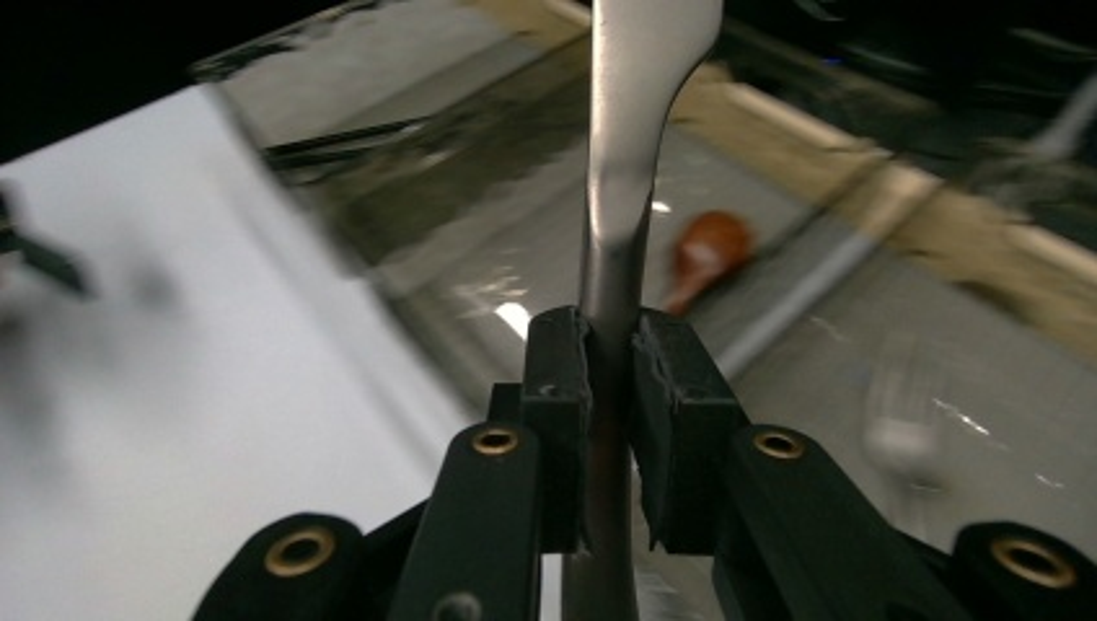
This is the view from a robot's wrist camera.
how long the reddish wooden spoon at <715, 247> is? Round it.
2 inches
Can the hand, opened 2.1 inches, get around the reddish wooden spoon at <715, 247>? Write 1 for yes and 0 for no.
1
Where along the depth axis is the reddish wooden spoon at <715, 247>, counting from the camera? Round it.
12 inches
